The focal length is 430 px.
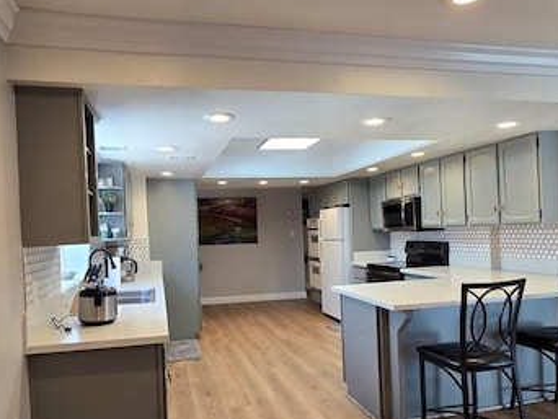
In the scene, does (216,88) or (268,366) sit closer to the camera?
(216,88)

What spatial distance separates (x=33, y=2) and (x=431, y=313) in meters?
2.84

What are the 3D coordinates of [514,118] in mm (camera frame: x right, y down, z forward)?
(1546, -590, 3009)

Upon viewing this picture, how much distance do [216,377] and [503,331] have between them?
7.89 ft

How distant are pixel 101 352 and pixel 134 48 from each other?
139cm

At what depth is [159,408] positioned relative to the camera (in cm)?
197

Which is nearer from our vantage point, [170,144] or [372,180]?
[170,144]

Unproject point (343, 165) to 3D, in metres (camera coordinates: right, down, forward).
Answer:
(0.83, -0.56, 5.88)

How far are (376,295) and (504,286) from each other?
2.50 ft

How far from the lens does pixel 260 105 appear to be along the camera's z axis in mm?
2398

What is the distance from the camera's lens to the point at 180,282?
5.24 metres

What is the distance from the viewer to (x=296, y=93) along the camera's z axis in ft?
7.36

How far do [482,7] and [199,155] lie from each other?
8.19 ft

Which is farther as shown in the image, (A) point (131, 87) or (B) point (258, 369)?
(B) point (258, 369)

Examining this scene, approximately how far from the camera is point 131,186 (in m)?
5.11

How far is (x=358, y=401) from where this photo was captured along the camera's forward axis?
3.19 meters

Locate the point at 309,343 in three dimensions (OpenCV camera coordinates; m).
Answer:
(0.34, 1.59, 5.03)

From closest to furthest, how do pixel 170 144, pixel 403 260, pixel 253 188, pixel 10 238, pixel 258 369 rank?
pixel 10 238 < pixel 170 144 < pixel 258 369 < pixel 403 260 < pixel 253 188

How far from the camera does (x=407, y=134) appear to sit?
3.45m

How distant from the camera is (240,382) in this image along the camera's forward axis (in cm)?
377

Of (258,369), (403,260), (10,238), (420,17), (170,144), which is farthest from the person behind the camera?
(403,260)

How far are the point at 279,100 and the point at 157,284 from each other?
239cm

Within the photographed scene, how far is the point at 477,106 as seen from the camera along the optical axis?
2.67 metres
